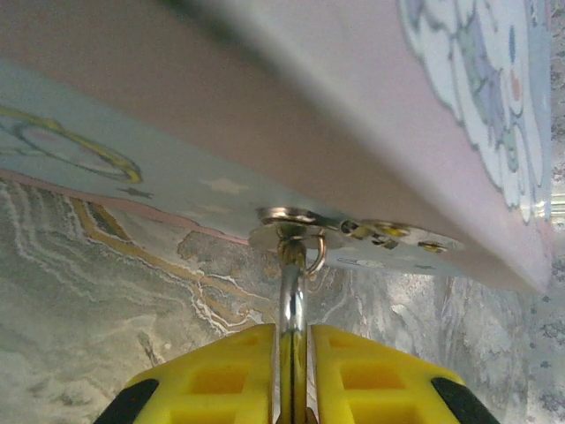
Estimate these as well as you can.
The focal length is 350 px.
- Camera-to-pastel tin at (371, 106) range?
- approximately 3.7 centimetres
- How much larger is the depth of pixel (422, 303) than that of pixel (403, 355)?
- approximately 14.8 centimetres
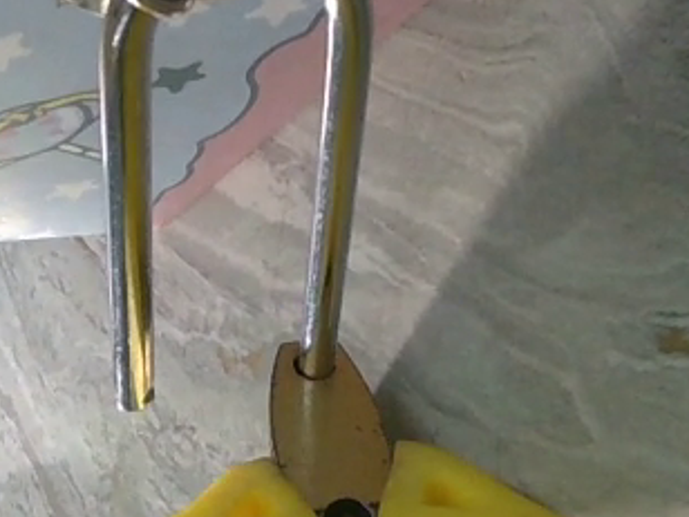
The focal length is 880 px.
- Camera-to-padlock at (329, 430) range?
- approximately 9.6 centimetres
